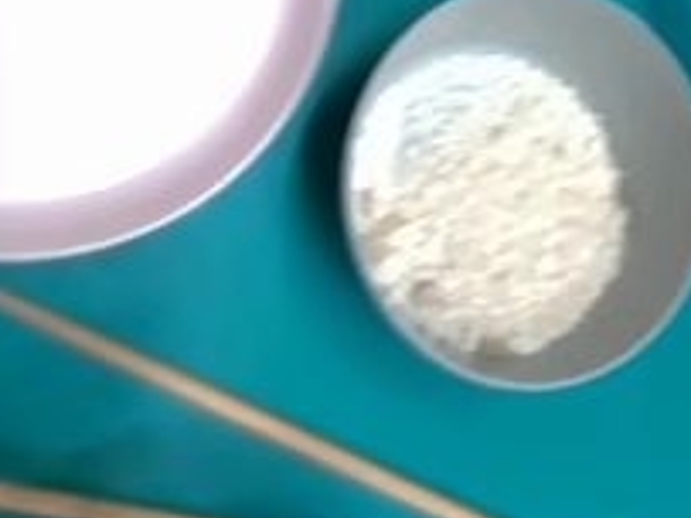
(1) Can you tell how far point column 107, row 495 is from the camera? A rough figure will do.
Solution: Approx. 33 cm
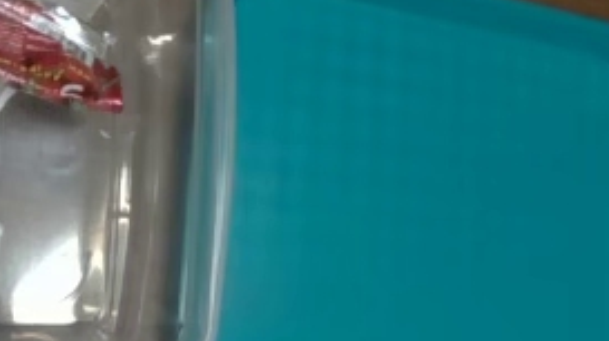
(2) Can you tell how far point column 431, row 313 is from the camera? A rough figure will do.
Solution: Approx. 41 cm
